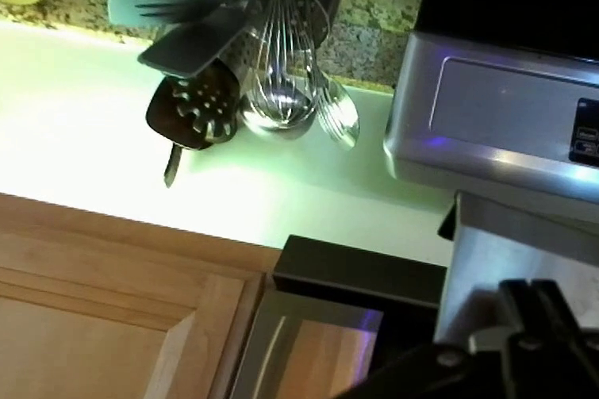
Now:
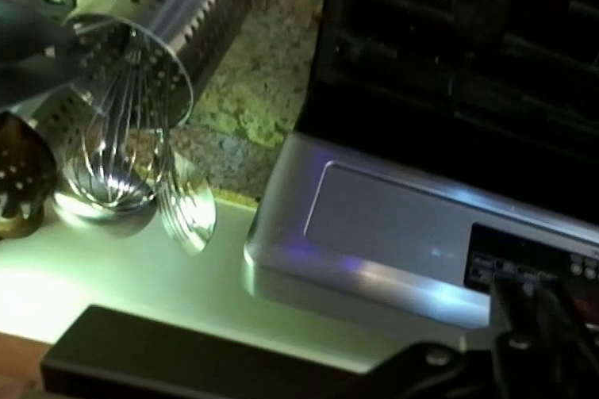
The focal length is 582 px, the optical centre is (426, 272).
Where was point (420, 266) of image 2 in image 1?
[528, 146]
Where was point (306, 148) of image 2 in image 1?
[426, 47]
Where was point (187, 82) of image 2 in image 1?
[321, 9]
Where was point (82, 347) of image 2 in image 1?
[292, 262]
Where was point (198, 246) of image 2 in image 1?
[350, 143]
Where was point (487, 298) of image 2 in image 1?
[590, 171]
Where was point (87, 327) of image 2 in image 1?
[293, 249]
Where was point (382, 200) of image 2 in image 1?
[494, 86]
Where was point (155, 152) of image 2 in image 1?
[308, 69]
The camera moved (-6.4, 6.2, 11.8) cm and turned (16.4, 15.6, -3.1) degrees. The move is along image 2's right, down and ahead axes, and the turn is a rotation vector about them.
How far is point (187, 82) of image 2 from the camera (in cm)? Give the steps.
Same point in image 1: (321, 9)
Lens distortion: small
With the camera's turn undone = (321, 9) rotated by (-16.4, -15.6, 3.1) degrees = (171, 169)
Shift in y = 169 − 82 = 87 px
Pixels from centre = 169 − 272 = -103 px
Depth = (focal length × move down − pixels from centre × move ahead) ÷ shift = (582 × 6.2 − (-103) × 11.8) ÷ 87 = (3608.4 − (-1215.4)) ÷ 87 = 4823.8 ÷ 87 = 55.4 cm
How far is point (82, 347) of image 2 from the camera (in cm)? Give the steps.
Same point in image 1: (292, 262)
Lens distortion: small
With the camera's turn undone = (292, 262) rotated by (-16.4, -15.6, 3.1) degrees = (95, 429)
Shift in y = 429 − 347 = 82 px
Pixels from centre = 429 − 272 = 157 px
Depth = (focal length × move down − pixels from centre × move ahead) ÷ shift = (582 × 6.2 − 157 × 11.8) ÷ 82 = (3608.4 − 1852.6) ÷ 82 = 1755.8 ÷ 82 = 21.4 cm
